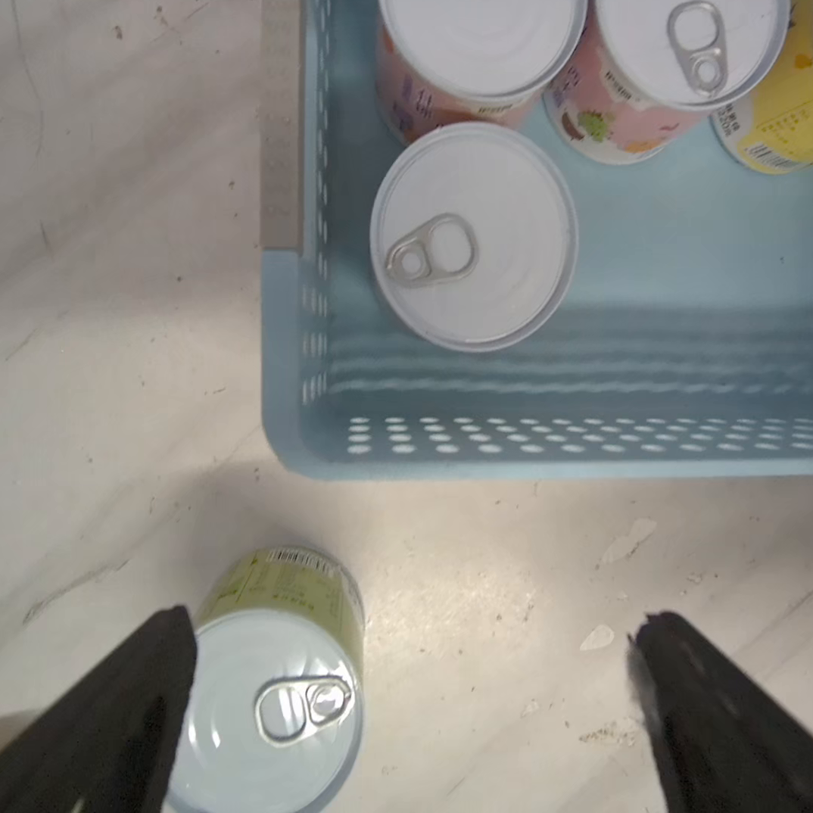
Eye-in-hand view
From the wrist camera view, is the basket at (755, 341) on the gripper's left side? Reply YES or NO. NO.
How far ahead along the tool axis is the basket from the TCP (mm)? 172 mm.
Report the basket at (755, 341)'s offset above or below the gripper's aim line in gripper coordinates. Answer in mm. 25 mm down.
